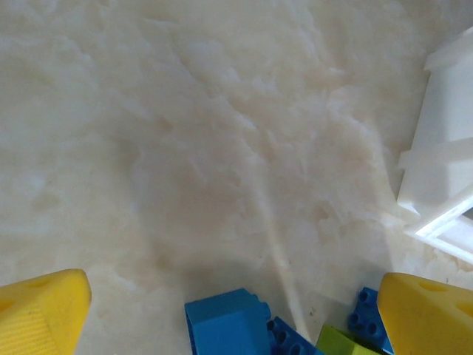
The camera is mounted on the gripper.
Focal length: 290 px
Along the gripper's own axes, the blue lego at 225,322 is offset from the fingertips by 0.4 cm left, 5.8 cm down and 3.2 cm forward.
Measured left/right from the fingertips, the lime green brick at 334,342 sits 6.3 cm right.
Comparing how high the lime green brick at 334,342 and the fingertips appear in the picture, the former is lower.
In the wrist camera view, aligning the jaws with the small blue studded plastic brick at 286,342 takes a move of 2.8 cm right and 7.4 cm down.
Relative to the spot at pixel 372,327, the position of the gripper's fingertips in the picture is higher.
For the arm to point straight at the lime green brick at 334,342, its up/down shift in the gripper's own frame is 9.9 cm down.
